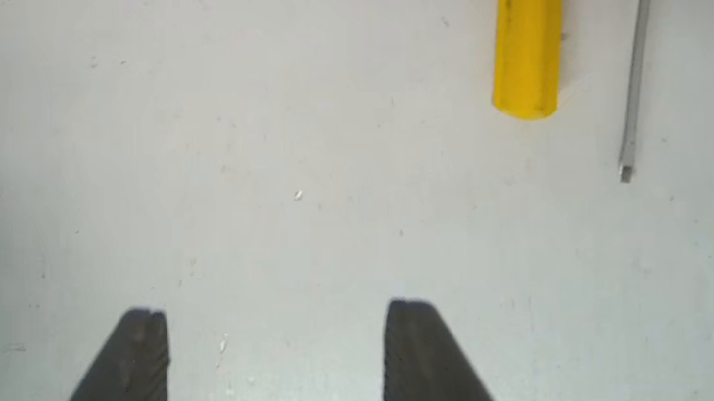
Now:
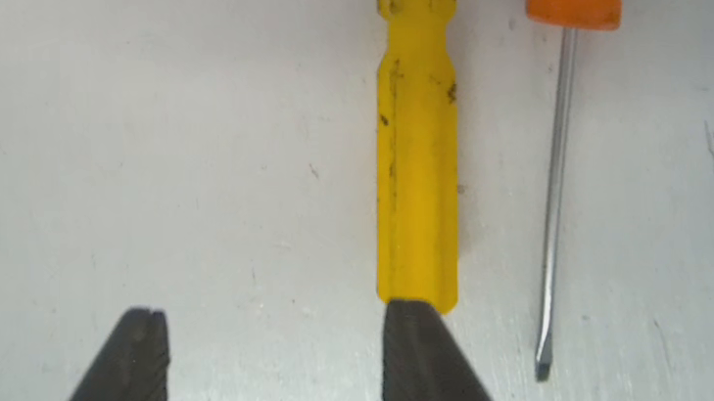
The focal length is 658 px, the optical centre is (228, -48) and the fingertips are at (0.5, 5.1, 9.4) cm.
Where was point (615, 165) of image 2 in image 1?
[695, 19]
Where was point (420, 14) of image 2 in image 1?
out of view
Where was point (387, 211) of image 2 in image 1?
[502, 35]
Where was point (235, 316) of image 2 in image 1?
[375, 133]
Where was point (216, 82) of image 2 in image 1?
out of view
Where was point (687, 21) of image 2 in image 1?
out of view
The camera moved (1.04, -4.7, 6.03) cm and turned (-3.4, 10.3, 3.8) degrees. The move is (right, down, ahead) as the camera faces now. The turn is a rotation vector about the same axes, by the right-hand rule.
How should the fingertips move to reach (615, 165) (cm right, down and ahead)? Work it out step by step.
In image 1: (695, 19)
Lens distortion: small
With the camera's turn undone = (695, 19) rotated by (3.4, -10.3, -3.8) degrees = (537, -49)
Disparity in y = -49 - 165 = -214 px
Pixels from centre = -49 - (-48) = -1 px
Depth = (focal length · move down - pixels from centre · move ahead) / disparity = (658 · (-4.7) - (-1) · 6.03) / (-214) = (-3092.6 - (-6.03)) / (-214) = -3086.57 / (-214) = 14.4 cm
Right of the camera ≈ 8.4 cm
Down from the camera ≈ 4.3 cm
From the fingertips = (right, down, depth) - fingertips = (8.4, 4.3, 14.4) - (0.5, 5.1, 9.4) = (7.9, -0.8, 5.0) cm
Between the fingers? no
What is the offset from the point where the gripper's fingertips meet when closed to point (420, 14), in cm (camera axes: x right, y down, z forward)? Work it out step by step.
In image 1: out of view, so can't triangulate
Estimated depth ≈ 14.6 cm
Right of the camera = (x - centre x) · depth / focal length = (420 - 228) · 14.6 / 658 = 4.3 cm
Down from the camera = (y - centre y) · depth / focal length = (14 - (-48)) · 14.6 / 658 = 1.4 cm
From the fingertips = (right, down, depth) - fingertips = (4.3, 1.4, 14.6) - (0.5, 5.1, 9.4) = (3.8, -3.7, 5.2) cm
Between the fingers? no
